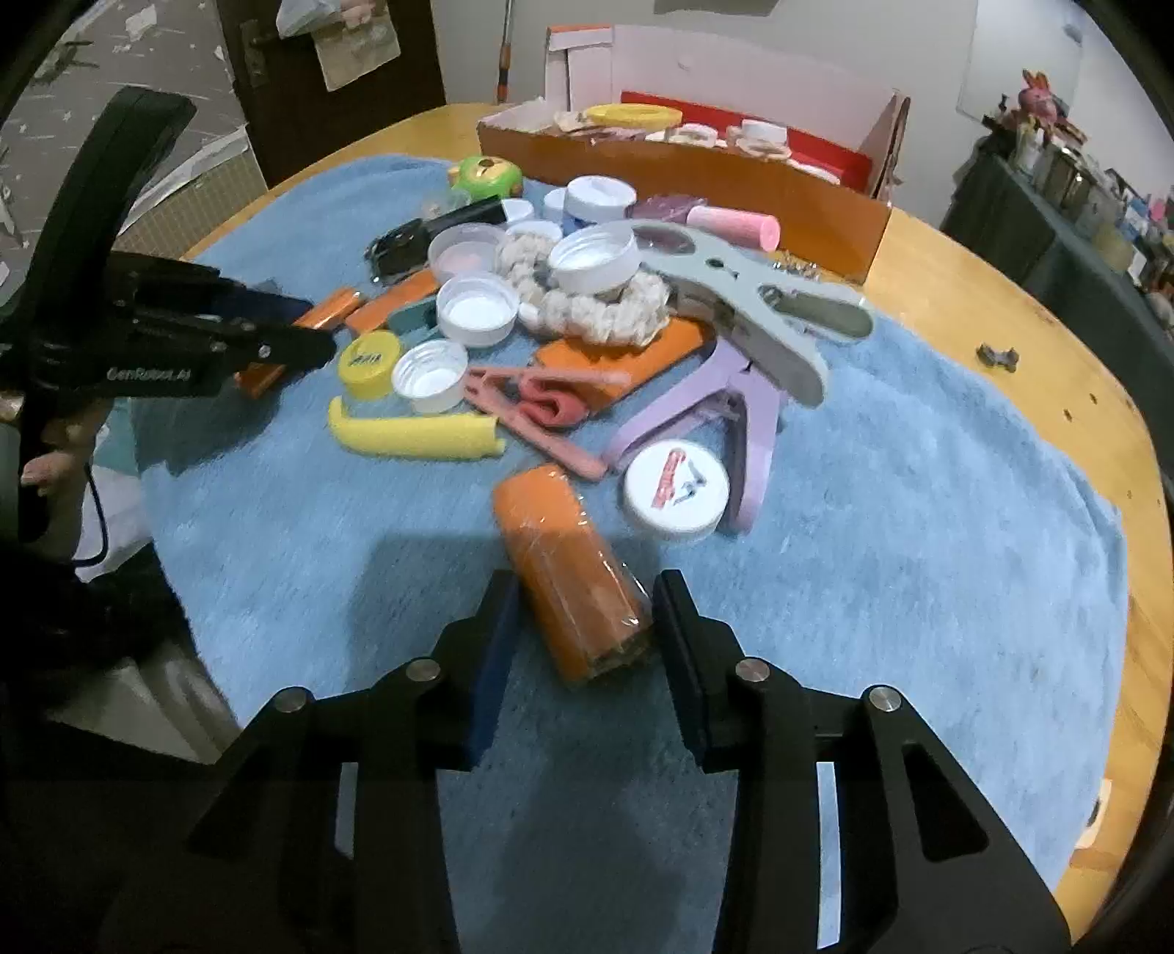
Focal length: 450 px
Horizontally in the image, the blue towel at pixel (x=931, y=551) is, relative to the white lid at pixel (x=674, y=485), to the right.
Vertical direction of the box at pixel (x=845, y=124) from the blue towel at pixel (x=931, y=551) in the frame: up
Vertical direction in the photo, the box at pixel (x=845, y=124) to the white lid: down.
